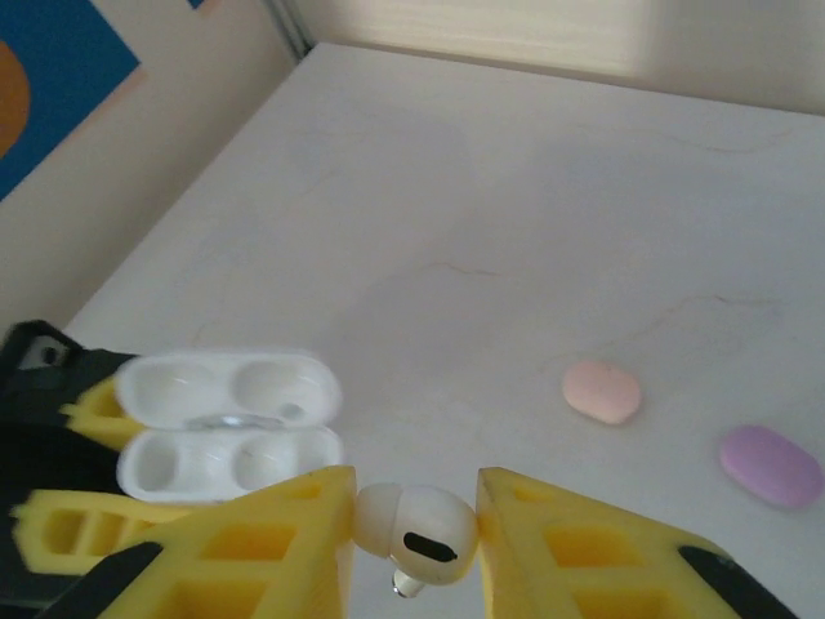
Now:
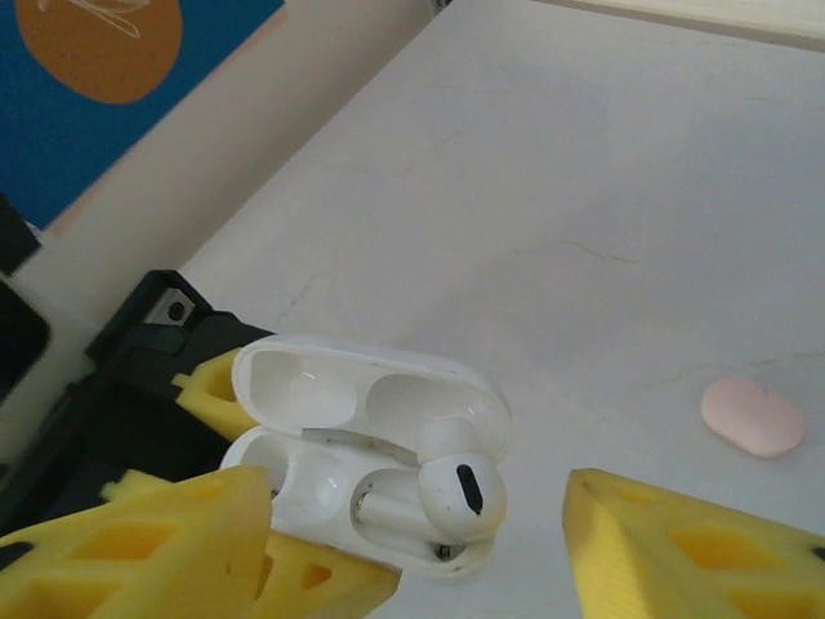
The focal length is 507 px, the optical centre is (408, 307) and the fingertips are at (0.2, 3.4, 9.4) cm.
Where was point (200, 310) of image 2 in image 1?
[73, 350]
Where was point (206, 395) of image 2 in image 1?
[94, 416]
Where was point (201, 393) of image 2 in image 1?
[89, 416]
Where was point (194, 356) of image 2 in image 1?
[75, 387]
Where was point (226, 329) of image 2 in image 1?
[100, 361]
